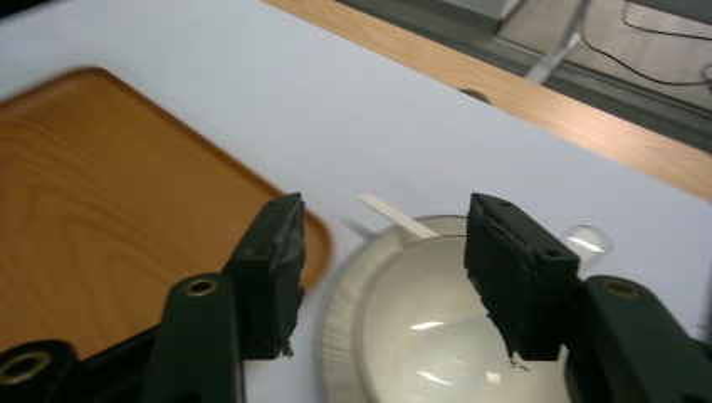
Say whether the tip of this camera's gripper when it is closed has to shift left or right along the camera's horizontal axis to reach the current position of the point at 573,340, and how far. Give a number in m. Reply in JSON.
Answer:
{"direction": "right", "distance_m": 0.033}

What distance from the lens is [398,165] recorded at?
0.339 metres

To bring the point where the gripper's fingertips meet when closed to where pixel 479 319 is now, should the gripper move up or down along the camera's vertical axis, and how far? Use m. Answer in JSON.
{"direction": "down", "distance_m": 0.062}

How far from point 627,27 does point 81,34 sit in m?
2.129

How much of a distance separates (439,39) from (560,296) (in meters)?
1.728

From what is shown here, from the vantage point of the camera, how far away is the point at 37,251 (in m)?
0.277

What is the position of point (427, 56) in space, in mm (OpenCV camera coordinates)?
(94, -189, 477)

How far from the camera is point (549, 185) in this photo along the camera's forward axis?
32.7cm

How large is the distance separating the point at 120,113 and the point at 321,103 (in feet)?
0.676

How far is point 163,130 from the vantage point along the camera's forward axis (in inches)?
14.05

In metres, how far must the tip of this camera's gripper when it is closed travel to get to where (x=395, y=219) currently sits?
0.189

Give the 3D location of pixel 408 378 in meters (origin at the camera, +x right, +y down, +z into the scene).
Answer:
(0.030, 0.101, 0.207)

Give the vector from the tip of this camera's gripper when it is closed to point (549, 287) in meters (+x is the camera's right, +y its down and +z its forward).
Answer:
(0.029, 0.010, -0.043)

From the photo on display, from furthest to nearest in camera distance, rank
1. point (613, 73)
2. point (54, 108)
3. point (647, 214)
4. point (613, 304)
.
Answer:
point (613, 73), point (54, 108), point (647, 214), point (613, 304)

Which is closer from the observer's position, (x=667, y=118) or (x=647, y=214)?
(x=647, y=214)

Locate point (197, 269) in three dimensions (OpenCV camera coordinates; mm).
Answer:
(-117, 51, 270)

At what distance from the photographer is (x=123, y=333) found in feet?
0.794

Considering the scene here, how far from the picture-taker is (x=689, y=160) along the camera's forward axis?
1.228 feet

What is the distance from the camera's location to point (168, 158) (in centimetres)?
33.6

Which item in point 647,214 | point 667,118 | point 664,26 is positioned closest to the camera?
point 647,214

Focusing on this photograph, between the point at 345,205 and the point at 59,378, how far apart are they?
0.861 ft

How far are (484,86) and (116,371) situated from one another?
45.9 cm

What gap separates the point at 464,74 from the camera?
0.454 m

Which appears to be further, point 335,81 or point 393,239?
point 335,81

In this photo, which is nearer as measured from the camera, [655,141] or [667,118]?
[655,141]

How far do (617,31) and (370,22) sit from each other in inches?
68.72

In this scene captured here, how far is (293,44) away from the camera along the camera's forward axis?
1.489 ft
